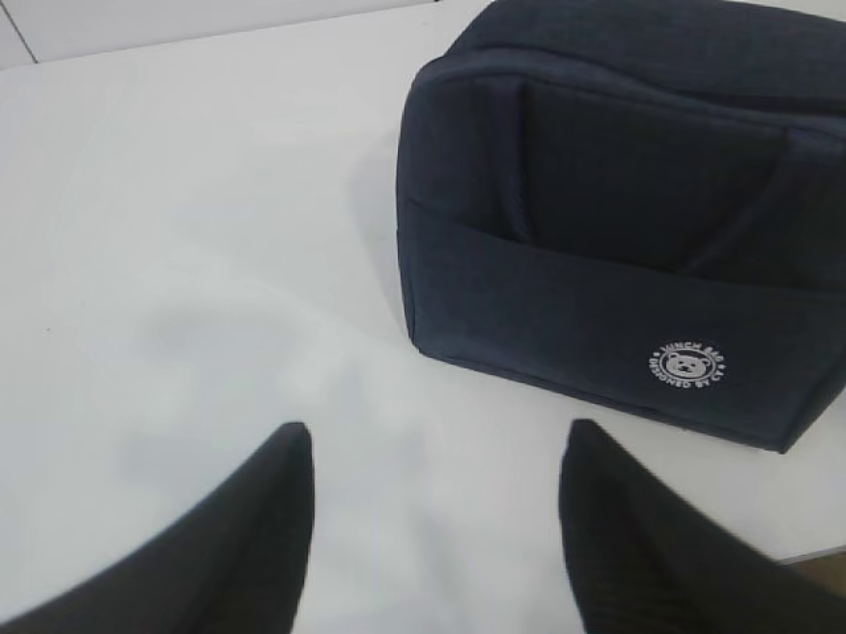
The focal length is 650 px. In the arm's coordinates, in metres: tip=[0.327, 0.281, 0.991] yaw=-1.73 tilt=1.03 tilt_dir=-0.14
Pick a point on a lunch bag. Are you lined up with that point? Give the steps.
Lunch bag: pixel (621, 213)
Going straight down, the gripper lands: below the image
Offset right in the image ≈ 0.077 m
Offset up in the image ≈ 0.148 m
Image right, in the arm's axes = (cos(yaw), sin(yaw)) = (cos(-1.73), sin(-1.73)) = (-0.159, -0.987)
Image up, in the arm's axes = (-sin(yaw), cos(yaw)) = (0.987, -0.159)
Move = offset right · image right + offset up · image up = 0.077 · (-0.159, -0.987) + 0.148 · (0.987, -0.159) = (0.134, -0.100) m
New position = tip + move = (0.327, 0.281) + (0.134, -0.100) = (0.461, 0.181) m
Distance to move = √(0.134² + (-0.100)²) = 0.167 m
Lined up (within 0.02 m)? 0.167 ≥ 0.02, so no
